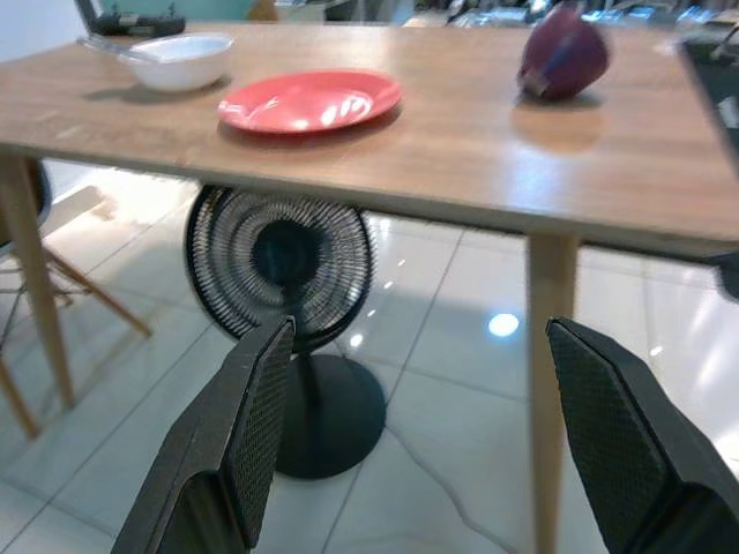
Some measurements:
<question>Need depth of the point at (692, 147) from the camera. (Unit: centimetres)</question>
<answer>Around 38.5 cm</answer>
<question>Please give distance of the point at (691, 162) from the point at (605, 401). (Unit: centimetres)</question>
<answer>Around 37.0 cm</answer>
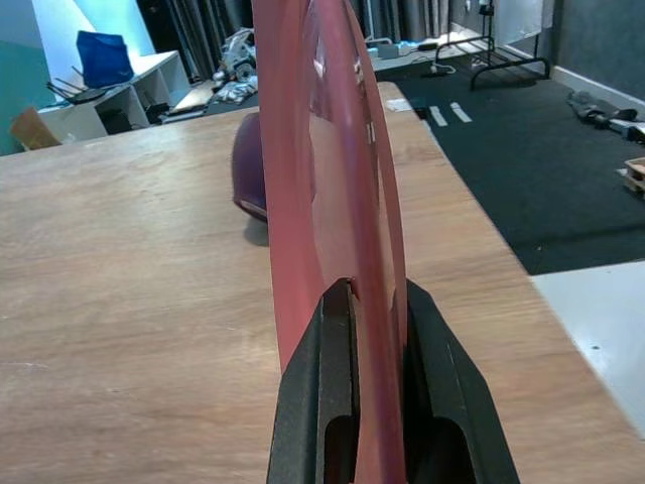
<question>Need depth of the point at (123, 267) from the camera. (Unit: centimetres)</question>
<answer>Around 32.0 cm</answer>
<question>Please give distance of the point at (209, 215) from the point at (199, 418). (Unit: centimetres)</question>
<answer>Around 20.9 cm</answer>
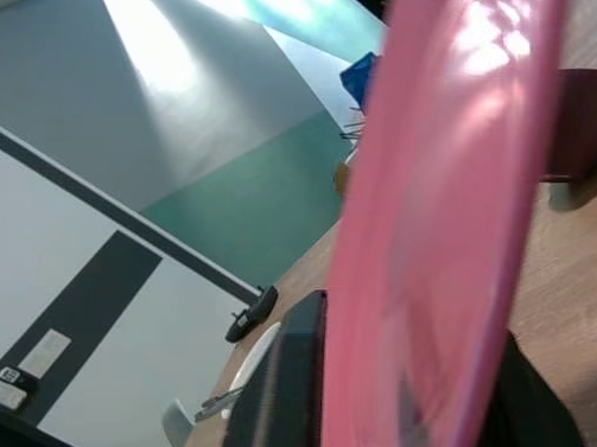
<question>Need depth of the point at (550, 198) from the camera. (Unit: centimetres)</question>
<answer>Around 33.0 cm</answer>
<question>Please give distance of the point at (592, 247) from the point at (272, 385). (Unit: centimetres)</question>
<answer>Around 25.4 cm</answer>
